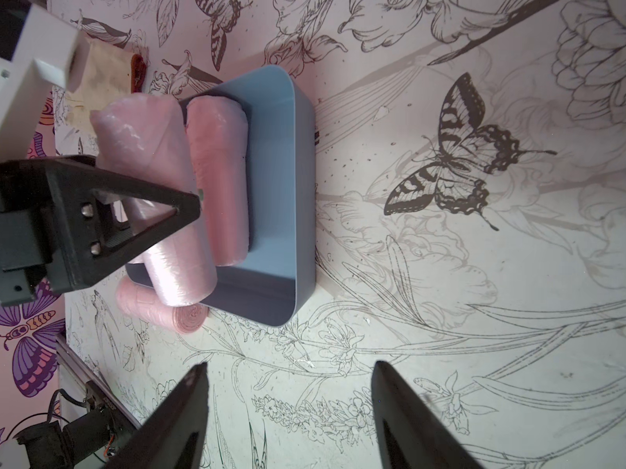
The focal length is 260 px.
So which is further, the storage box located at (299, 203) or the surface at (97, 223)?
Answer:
the storage box located at (299, 203)
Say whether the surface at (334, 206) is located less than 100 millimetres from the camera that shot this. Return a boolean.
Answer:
false
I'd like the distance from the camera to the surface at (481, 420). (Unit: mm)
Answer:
183 millimetres
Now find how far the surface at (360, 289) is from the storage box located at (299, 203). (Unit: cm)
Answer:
8.0 centimetres
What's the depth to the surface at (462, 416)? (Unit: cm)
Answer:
18.8 centimetres
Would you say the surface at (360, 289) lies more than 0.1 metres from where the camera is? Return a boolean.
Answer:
true
